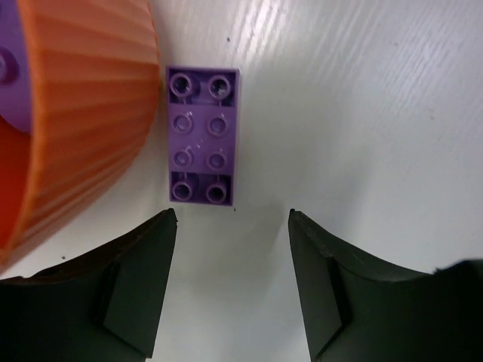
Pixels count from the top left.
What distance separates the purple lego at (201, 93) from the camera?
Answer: 13.0 cm
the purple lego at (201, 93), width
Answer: 3.0 cm
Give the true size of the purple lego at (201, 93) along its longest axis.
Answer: 6.1 cm
